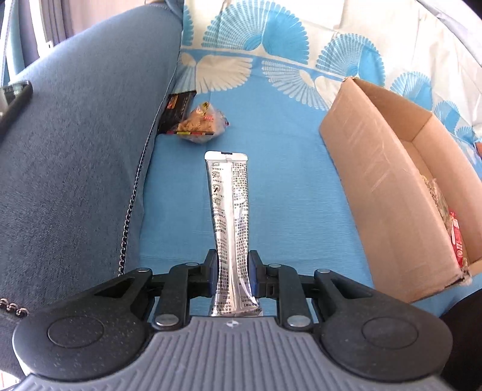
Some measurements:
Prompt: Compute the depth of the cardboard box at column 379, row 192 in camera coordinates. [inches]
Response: I'd say 9.5 in.

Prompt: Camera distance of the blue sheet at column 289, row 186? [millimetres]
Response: Roughly 308 mm.

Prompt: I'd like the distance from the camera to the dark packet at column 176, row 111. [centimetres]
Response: The depth is 35.6 cm.

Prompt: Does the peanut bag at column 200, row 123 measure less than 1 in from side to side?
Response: no

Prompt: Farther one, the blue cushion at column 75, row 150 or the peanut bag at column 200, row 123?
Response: The peanut bag sits farther back.

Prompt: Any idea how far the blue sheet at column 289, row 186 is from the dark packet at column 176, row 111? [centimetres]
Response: 22.7 cm

